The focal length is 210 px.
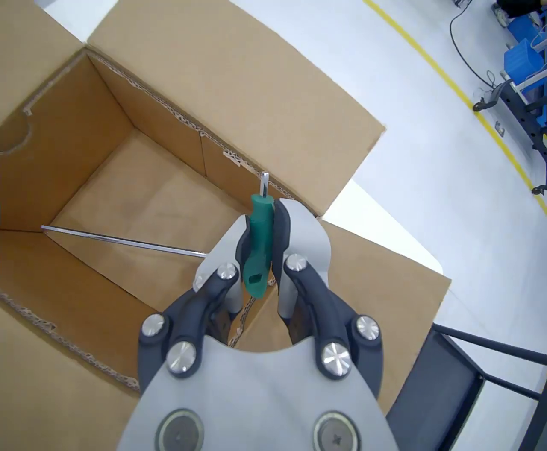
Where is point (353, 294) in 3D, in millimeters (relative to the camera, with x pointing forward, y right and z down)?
(167, 71, 65)

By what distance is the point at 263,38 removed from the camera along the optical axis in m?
0.200

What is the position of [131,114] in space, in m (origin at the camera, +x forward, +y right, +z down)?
(0.282, -0.194, -0.145)

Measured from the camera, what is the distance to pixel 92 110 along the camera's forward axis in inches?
9.64

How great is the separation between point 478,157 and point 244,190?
2066mm

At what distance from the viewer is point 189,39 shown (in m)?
0.193

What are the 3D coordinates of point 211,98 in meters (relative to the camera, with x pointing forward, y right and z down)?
(0.197, -0.056, -0.115)

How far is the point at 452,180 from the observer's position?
134.0cm

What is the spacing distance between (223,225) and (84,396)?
249 mm

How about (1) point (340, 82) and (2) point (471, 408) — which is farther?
(1) point (340, 82)

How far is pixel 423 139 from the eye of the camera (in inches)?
52.77

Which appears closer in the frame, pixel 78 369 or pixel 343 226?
pixel 78 369

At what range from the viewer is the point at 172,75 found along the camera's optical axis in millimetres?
193

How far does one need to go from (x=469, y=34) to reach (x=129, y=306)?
3.242 m

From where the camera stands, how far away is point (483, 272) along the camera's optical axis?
4.227 ft

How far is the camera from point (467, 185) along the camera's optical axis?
136.9 cm

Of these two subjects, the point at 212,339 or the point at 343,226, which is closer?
the point at 212,339

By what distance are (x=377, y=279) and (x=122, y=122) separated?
1.293 feet

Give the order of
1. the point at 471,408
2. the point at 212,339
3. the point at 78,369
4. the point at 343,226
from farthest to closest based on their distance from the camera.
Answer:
the point at 471,408 → the point at 343,226 → the point at 78,369 → the point at 212,339

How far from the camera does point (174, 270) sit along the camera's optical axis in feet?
1.054

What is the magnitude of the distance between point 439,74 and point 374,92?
0.753m

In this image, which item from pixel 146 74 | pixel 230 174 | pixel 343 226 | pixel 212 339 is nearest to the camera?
pixel 212 339

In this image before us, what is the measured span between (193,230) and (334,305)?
0.300 metres
